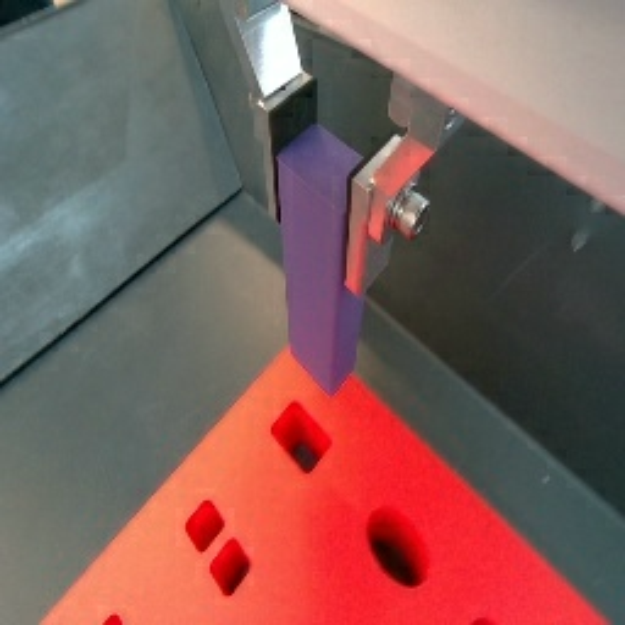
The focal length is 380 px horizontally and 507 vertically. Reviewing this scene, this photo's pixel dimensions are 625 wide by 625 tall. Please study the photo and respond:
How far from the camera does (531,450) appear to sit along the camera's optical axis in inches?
11.04

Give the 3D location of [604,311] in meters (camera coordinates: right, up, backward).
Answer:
(0.181, 0.000, -0.228)

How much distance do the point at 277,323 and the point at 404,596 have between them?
0.668ft

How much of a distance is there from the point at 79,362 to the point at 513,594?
0.36m

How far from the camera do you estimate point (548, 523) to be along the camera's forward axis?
25.6 cm

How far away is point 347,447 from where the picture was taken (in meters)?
0.24

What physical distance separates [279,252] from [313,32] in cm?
15.7

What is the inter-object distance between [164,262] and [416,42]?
375 millimetres

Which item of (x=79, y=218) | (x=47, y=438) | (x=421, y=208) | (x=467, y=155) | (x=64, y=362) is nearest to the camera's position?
(x=421, y=208)

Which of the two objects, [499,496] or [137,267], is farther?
[137,267]

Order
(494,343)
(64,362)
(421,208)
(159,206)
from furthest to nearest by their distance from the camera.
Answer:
(159,206) > (64,362) > (494,343) > (421,208)

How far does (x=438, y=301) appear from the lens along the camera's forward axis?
308mm

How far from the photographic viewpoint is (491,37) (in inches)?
2.48

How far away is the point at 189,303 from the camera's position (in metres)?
0.38

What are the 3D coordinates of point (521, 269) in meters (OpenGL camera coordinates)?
(0.146, 0.022, -0.255)

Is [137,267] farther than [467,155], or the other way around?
[137,267]

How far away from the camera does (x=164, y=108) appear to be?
1.380 ft

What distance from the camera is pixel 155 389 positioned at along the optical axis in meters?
0.33

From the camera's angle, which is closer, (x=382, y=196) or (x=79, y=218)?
(x=382, y=196)

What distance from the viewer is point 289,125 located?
0.440 feet

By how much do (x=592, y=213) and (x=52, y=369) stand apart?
0.43m

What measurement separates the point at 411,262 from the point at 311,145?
0.20 meters

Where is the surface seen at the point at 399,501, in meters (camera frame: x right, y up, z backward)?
(0.055, -0.083, -0.222)
